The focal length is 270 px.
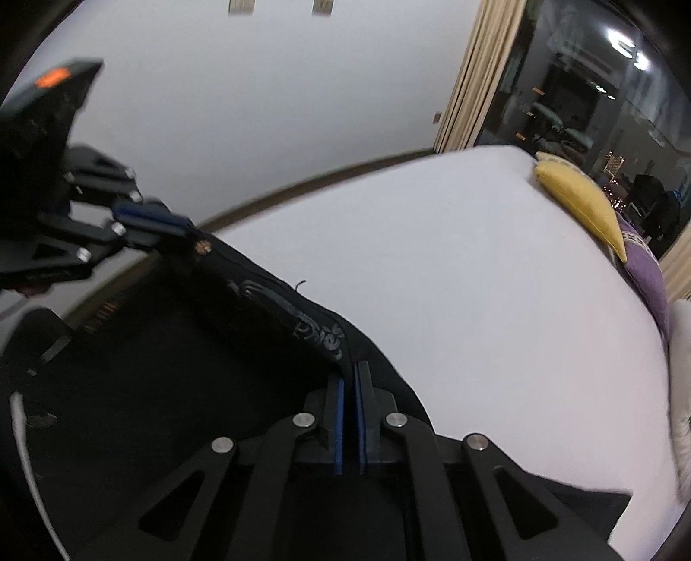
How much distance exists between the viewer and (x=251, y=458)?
0.208 feet

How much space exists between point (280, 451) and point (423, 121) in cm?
203.9

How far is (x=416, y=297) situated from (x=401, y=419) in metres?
0.20

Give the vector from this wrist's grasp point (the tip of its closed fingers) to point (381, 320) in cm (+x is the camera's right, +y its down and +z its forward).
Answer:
(3.4, -1.3, 11.8)

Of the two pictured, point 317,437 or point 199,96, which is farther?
point 199,96

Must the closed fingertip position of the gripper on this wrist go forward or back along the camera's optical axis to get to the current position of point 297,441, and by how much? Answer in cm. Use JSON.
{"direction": "back", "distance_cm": 5.9}

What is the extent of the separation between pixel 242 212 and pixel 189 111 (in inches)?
22.52

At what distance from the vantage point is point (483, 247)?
34.1cm

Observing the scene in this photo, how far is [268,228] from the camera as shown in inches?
11.31

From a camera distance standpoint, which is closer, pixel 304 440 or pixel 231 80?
pixel 304 440

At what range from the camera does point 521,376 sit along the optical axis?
9.32 inches

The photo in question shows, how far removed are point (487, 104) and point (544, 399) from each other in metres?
2.09

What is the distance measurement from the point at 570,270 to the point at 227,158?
1.19m

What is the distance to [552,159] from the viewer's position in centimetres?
59.1

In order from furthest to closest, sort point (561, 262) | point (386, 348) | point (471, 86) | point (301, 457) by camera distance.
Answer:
point (471, 86) → point (561, 262) → point (386, 348) → point (301, 457)

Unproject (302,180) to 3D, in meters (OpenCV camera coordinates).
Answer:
(-0.220, -0.610, 1.302)

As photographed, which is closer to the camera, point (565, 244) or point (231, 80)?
point (565, 244)

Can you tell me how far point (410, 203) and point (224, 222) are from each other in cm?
100.2

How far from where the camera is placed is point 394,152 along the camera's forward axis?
1.63m

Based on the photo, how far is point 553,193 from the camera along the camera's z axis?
552 millimetres

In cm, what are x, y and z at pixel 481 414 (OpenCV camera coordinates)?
(12.9, 11.2, 20.9)

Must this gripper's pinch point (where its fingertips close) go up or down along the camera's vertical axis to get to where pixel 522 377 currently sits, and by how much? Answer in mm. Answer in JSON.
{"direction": "down", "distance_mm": 54}

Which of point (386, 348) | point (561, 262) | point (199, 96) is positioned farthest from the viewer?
point (199, 96)

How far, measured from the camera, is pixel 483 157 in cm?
56.0

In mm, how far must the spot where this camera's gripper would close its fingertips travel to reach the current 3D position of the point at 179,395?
131

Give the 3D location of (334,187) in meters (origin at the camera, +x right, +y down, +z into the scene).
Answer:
(-0.013, -0.151, 0.350)

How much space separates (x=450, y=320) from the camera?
10.26 inches
